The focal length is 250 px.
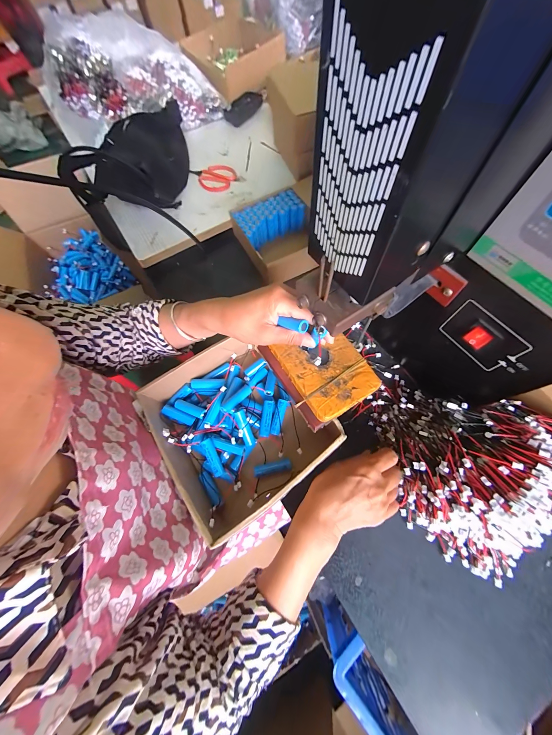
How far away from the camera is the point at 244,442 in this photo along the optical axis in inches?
12.70

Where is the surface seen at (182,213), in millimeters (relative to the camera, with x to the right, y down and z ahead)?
(-185, -303, 484)

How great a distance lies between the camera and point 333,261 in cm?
17.4

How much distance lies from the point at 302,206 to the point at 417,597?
59.1 cm

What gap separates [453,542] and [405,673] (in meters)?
0.137

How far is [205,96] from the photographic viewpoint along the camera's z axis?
55.6 cm

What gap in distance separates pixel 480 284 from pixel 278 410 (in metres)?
0.250

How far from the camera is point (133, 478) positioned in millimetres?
217

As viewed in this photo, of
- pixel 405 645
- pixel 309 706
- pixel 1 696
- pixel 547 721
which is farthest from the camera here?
pixel 309 706

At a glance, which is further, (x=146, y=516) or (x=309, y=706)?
(x=309, y=706)

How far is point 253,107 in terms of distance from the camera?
0.589 m

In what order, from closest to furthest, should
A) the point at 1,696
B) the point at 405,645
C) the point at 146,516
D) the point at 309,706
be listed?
the point at 1,696, the point at 146,516, the point at 405,645, the point at 309,706

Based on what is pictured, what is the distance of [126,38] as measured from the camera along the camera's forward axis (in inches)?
20.29

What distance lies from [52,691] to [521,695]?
1.327 ft

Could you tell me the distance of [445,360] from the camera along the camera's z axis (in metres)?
0.350

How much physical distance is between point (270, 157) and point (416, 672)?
2.785 feet

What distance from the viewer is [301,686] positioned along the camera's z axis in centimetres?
82.7

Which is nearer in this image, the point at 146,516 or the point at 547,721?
the point at 146,516

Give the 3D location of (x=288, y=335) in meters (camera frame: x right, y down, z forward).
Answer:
(0.014, -0.034, 0.261)

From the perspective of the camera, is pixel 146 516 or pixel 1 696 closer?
pixel 1 696

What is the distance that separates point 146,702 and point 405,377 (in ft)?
1.312

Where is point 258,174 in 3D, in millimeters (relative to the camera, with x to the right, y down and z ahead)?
(-36, -411, 523)

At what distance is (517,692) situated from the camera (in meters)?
0.242
